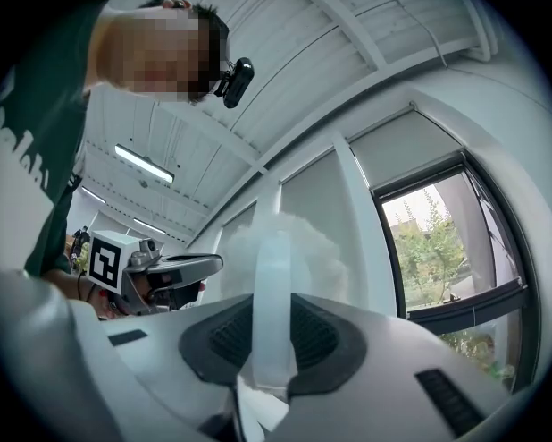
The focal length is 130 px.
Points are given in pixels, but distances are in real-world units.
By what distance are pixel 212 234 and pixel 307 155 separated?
2.579 metres

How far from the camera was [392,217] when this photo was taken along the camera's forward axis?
711 mm

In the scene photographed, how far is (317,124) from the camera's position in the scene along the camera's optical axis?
4.166ft

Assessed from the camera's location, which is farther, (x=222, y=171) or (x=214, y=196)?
(x=214, y=196)

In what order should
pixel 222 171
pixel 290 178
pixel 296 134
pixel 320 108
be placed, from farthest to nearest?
pixel 222 171 → pixel 290 178 → pixel 296 134 → pixel 320 108

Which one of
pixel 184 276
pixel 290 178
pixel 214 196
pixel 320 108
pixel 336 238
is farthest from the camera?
pixel 214 196

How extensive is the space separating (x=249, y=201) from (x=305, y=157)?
1010 millimetres

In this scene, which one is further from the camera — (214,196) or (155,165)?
(214,196)

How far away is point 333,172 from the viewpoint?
1.074 metres

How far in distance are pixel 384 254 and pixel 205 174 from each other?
8.087 ft

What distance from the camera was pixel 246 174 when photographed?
1.786 meters

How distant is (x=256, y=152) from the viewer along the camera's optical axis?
165.3 cm

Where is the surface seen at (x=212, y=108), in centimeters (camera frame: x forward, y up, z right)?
(121.0, 127.9, -72.3)

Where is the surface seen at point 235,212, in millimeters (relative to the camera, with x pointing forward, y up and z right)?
(2262, 146, -694)

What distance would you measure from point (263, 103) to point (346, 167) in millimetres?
1139

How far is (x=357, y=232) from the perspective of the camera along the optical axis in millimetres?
705

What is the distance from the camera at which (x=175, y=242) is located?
5201mm

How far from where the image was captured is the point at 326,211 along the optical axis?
37.79 inches

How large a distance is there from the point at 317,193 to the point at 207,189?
2.102 m

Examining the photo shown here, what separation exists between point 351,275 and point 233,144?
1.700 m

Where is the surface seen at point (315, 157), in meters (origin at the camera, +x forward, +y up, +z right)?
(1.305, 0.652, 0.410)

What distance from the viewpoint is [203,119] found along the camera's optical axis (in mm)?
1235

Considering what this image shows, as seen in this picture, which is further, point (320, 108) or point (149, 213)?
point (149, 213)
